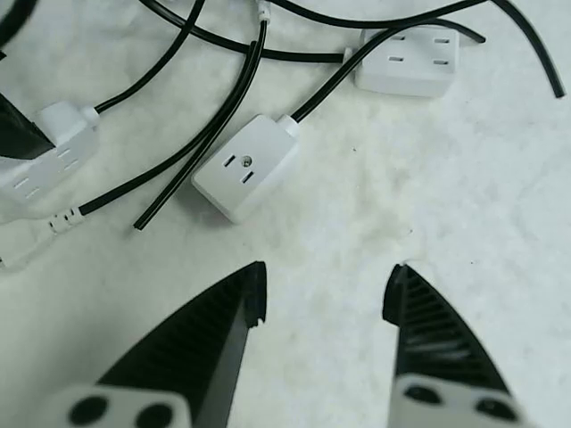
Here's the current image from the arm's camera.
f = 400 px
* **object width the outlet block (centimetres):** 4.4
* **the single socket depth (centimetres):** 18.9
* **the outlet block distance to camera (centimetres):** 19.8
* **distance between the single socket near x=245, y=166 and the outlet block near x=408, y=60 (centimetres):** 9.6
